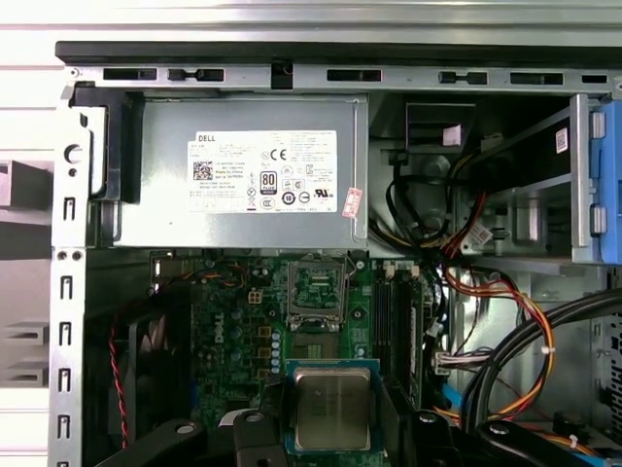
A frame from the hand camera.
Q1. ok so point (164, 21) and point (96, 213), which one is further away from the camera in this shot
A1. point (164, 21)

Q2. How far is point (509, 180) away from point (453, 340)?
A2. roughly 15.2 cm

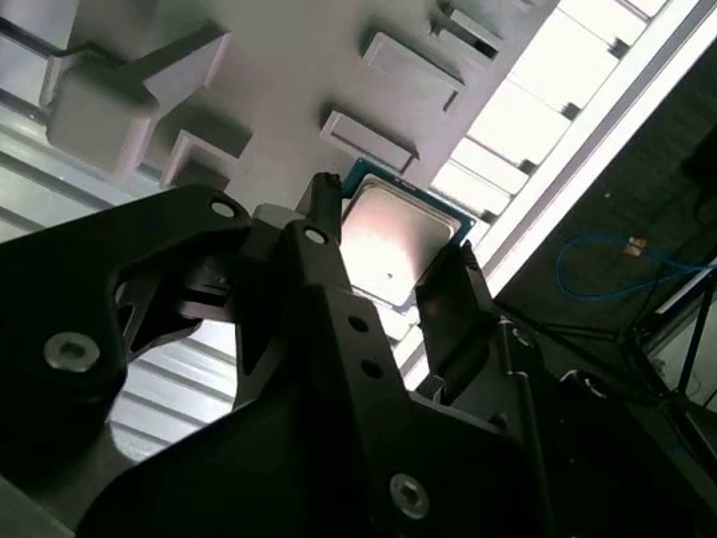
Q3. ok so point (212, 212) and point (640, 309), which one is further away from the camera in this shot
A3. point (640, 309)

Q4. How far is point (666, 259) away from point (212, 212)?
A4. roughly 149.0 cm

